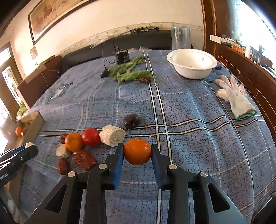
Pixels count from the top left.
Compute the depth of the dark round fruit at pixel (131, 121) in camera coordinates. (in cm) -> ~16.4 cm
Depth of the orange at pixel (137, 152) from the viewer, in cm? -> ~9.9 cm
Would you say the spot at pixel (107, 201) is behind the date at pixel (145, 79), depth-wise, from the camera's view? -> no
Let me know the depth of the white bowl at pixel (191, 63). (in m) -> ~0.275 m
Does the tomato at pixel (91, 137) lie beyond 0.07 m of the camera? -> yes
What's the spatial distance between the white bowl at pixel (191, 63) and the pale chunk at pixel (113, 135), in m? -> ~0.322 m
